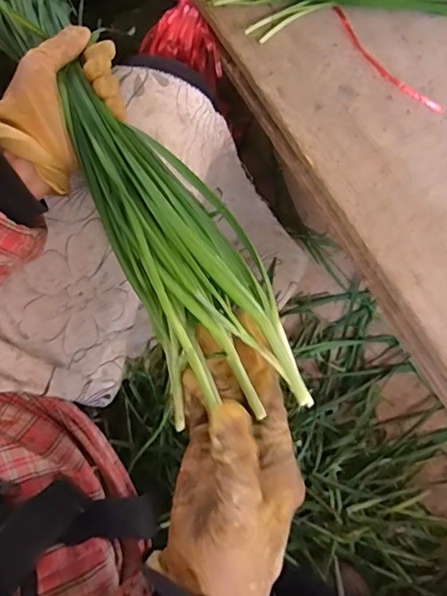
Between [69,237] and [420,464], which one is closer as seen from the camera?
[69,237]

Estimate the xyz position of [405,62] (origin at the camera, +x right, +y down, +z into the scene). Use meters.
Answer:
(0.163, -0.219, 0.456)

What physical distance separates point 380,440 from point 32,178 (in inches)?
25.08

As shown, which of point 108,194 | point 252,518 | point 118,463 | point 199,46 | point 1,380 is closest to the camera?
point 252,518

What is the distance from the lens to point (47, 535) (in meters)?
0.309

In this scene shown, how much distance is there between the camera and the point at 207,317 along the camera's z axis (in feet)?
0.941

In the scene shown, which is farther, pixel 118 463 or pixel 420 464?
pixel 420 464

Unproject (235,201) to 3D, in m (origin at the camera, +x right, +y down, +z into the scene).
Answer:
(0.011, -0.115, 0.563)

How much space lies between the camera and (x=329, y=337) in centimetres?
79.4

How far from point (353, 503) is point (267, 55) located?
0.571 metres

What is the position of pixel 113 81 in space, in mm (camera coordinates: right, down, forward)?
(-76, -150, 312)

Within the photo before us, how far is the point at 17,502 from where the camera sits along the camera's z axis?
1.072 feet

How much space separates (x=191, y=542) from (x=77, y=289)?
0.641 ft

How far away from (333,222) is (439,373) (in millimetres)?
139

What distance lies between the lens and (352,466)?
0.740 metres

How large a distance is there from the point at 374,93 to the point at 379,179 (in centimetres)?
8.5

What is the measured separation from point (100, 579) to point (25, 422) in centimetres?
11.1

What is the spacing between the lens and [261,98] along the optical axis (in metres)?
0.433

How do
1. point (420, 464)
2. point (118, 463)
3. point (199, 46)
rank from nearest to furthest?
1. point (118, 463)
2. point (199, 46)
3. point (420, 464)

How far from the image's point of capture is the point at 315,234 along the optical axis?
82.4cm

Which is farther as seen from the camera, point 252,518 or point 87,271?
point 87,271

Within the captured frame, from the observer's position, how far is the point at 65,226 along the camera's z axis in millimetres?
364

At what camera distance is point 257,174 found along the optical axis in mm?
865
